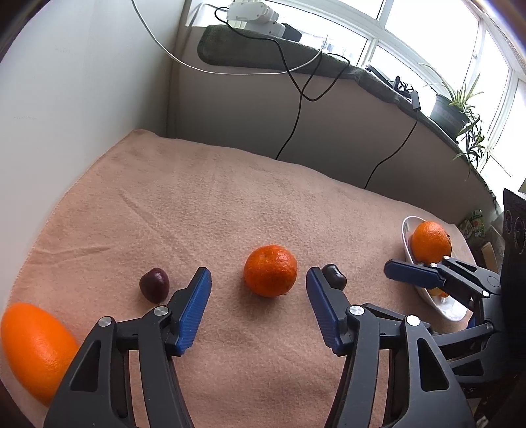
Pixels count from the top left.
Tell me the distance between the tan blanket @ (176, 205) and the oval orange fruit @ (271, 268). About 11.2cm.
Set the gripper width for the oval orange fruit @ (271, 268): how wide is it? About 3.8cm.
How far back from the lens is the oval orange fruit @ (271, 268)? About 13.5cm.
